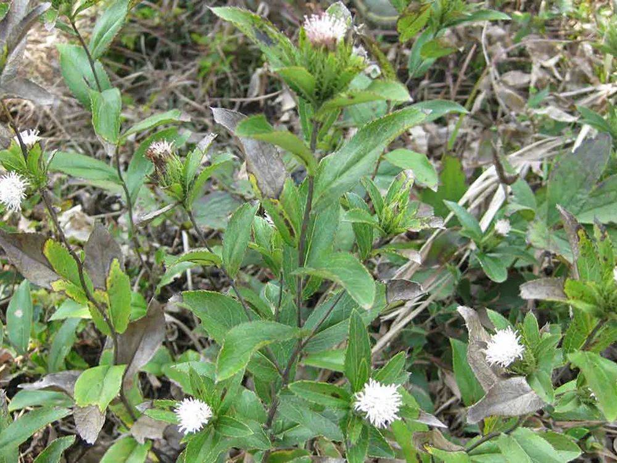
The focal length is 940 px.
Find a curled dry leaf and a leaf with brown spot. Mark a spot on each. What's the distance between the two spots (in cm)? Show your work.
Curled dry leaf: pixel (256, 155), depth ≈ 37.8 cm
Leaf with brown spot: pixel (140, 341), depth ≈ 48.6 cm
Gap in the image plane ≈ 10.9 cm
Depth gap = 48.6 - 37.8 = 10.8 cm
Total distance = √(gap in the image plane² + depth gap²) = √(10.9² + 10.8²) = 15.3 cm
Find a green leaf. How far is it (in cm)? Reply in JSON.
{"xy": [360, 155], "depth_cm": 36.6}
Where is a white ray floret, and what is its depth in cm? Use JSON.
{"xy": [379, 403], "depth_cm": 37.0}
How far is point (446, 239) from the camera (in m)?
0.578
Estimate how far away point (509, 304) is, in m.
0.564
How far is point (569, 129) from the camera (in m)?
0.654
